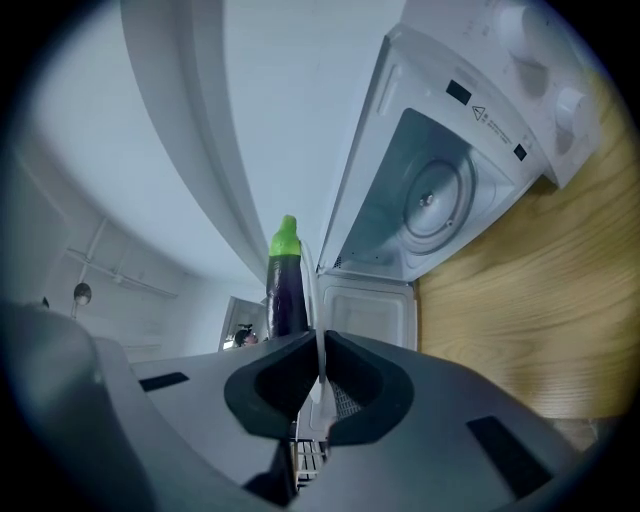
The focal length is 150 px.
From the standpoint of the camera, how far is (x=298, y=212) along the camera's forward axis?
29.40 inches

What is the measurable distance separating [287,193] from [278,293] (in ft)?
2.000

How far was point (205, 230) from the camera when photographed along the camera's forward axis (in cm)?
69.3

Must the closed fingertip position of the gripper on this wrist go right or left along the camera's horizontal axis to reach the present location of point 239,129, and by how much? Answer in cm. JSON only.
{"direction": "left", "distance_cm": 26.8}

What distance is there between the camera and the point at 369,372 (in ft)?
0.200

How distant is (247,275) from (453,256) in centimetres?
160.9

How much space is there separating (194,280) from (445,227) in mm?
3125

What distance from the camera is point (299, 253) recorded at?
0.431 feet

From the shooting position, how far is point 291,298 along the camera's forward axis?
0.120 meters

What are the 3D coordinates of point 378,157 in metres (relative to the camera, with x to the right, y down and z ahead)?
(0.053, -0.090, 0.123)

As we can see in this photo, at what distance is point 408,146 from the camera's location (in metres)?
0.282

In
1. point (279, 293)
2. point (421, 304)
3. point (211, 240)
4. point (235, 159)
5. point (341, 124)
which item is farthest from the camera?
point (211, 240)

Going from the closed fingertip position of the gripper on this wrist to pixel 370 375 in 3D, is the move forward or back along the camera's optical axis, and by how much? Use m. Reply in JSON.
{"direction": "back", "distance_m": 0.047}

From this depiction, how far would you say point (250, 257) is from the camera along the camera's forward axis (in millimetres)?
1189

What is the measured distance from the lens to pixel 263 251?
123.3 cm

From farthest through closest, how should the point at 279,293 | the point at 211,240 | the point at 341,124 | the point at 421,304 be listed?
the point at 211,240
the point at 341,124
the point at 421,304
the point at 279,293

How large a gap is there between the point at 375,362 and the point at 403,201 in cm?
42.1

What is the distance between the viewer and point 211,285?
2.178 meters

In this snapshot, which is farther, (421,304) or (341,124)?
(341,124)

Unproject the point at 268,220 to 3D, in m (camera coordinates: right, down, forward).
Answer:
(-0.310, -0.189, 0.837)

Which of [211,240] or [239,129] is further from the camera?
[211,240]

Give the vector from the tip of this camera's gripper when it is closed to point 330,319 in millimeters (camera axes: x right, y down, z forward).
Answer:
(24, 79, 181)

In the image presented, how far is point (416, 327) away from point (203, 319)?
2.849 meters

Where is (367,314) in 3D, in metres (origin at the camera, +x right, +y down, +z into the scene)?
(0.096, 0.131, 0.303)

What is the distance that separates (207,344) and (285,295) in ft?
9.368

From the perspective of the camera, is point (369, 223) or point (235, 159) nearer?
point (369, 223)

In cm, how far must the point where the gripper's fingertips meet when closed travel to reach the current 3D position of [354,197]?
13.6
